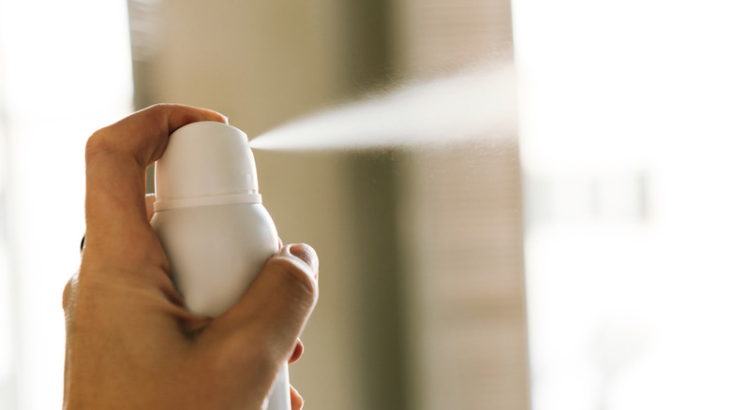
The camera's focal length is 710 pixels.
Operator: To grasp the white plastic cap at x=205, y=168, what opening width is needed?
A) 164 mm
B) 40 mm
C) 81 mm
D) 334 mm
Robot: B) 40 mm
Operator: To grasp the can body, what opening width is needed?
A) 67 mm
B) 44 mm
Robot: B) 44 mm
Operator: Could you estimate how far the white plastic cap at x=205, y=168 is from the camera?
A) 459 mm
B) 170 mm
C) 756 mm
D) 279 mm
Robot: D) 279 mm
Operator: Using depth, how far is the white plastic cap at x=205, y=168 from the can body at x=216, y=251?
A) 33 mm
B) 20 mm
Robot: A) 33 mm
